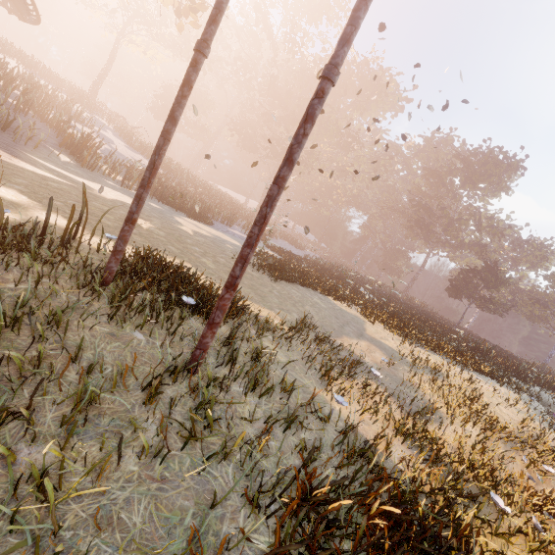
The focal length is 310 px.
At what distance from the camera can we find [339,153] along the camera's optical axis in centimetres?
5602

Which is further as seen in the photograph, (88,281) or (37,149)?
(37,149)

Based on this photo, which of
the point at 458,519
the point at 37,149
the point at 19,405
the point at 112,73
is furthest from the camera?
the point at 112,73

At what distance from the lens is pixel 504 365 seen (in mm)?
19070

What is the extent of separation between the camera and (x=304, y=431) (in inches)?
156

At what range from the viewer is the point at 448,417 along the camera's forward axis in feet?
24.5

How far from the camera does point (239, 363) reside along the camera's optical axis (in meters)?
4.76

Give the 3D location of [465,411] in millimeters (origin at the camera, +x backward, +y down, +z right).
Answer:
(-8091, 3499, 4939)

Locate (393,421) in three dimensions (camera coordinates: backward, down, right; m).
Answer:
(-6.24, 2.86, 2.34)

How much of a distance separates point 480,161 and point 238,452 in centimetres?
5616

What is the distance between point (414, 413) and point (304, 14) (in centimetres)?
6014

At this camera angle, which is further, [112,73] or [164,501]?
[112,73]

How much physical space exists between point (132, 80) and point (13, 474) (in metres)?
71.8

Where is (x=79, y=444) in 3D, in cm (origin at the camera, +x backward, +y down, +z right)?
(-260, 132, -156)

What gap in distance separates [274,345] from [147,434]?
351cm

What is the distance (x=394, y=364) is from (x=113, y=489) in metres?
9.54

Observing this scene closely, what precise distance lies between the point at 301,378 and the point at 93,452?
3508 mm

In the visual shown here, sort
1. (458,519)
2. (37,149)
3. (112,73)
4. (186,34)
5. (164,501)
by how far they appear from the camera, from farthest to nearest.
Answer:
1. (112,73)
2. (186,34)
3. (37,149)
4. (458,519)
5. (164,501)

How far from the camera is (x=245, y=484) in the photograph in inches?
112

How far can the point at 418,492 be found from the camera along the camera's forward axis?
375cm

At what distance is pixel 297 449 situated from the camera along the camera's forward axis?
3.59 m

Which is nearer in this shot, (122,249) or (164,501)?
(164,501)

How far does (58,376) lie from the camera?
10.1ft
